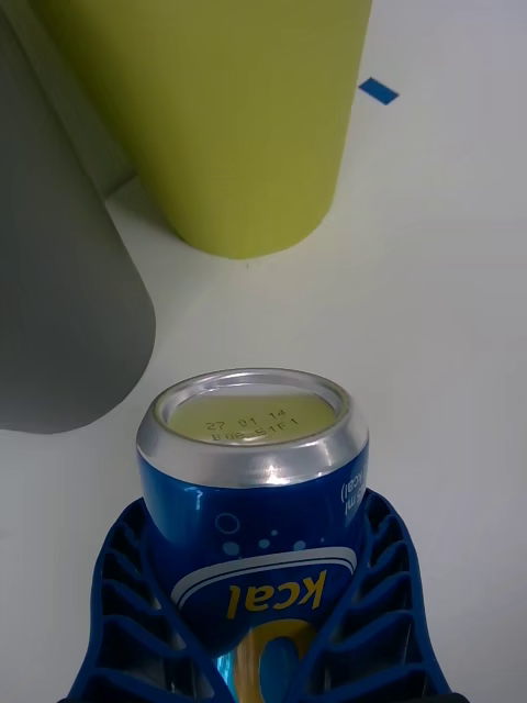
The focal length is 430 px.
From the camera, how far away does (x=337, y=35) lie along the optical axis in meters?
0.20

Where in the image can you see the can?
(255, 484)

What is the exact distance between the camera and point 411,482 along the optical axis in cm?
26.8

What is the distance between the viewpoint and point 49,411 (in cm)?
27.5

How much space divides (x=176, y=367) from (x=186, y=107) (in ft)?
0.57

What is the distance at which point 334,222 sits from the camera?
34.5 centimetres

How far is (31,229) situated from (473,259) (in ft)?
0.94

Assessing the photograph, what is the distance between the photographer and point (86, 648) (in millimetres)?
262

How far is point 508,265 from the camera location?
0.31 m

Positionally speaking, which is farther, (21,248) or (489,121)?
(489,121)

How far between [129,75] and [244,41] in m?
0.06

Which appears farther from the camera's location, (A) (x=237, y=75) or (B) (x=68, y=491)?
(B) (x=68, y=491)

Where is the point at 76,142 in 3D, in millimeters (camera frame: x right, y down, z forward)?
(-133, -152, 306)

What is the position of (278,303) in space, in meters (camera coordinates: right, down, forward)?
(0.012, -0.038, 0.328)

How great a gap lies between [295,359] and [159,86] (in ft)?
0.61

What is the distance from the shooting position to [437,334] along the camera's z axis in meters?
0.30

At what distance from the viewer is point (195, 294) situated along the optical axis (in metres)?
0.34

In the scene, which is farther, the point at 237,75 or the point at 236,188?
the point at 236,188
